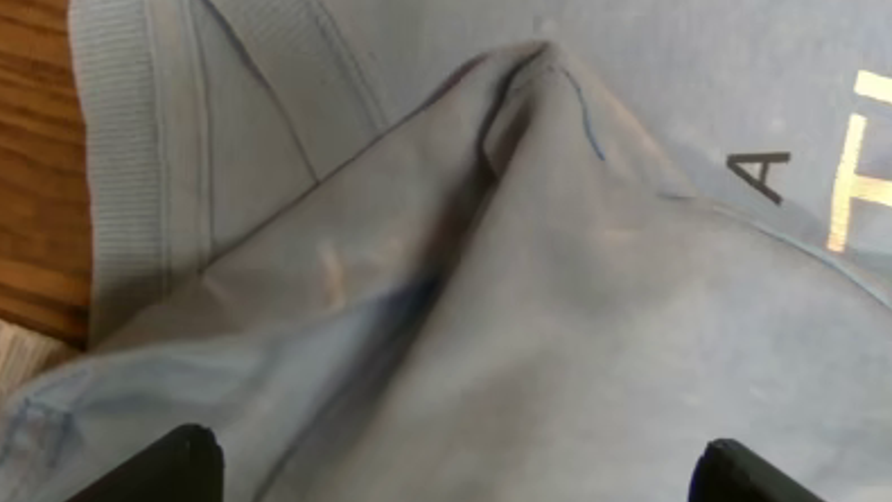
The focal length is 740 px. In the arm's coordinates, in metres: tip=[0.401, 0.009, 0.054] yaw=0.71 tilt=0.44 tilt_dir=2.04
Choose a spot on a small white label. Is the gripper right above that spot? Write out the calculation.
Small white label: pixel (16, 353)
Going straight down, the gripper lands at: (428, 363)
Offset right in the picture ≈ -0.083 m
Offset up in the picture ≈ 0.002 m
Picture right, in the arm's axes = (cos(yaw), sin(yaw)) = (cos(0.71), sin(0.71)) = (0.758, 0.652)
Picture up, in the arm's axes = (-sin(yaw), cos(yaw)) = (-0.652, 0.758)
Move = offset right * picture right + offset up * picture up = -0.083 * (0.758, 0.652) + 0.002 * (-0.652, 0.758) = (-0.064, -0.053) m
Goal = tip + move = (0.401, 0.009) + (-0.064, -0.053) = (0.337, -0.044) m
Length of the move = sqrt((-0.064)^2 + (-0.053)^2) = 0.083 m
Lined up (within 0.02 m)? 0.083 >= 0.02, so no
